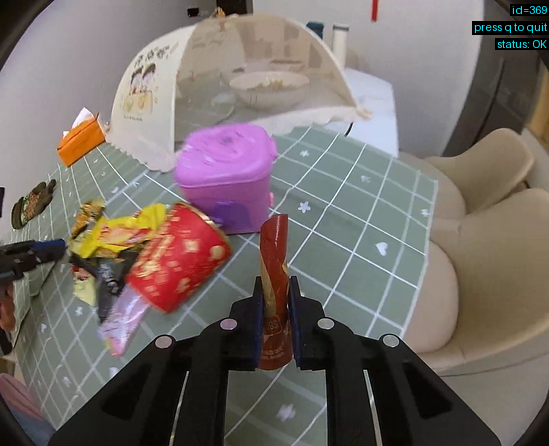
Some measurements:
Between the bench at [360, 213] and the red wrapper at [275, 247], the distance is 16.5cm.
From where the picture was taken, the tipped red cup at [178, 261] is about 14.9cm away.
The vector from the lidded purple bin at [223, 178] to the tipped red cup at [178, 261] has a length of 7.1cm.
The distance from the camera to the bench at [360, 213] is 23.9cm.
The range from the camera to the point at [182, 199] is 26.0cm.
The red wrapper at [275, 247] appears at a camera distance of 11.3cm.
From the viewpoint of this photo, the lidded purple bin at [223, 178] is 15.1cm away.
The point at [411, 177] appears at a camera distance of 27.6cm.
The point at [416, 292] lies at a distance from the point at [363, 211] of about 11.5cm.
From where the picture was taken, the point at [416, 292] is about 18.1cm away.
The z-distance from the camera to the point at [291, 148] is 31.1cm.
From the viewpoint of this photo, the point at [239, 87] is 37.1cm away.
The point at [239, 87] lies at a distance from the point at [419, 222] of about 41.8cm.
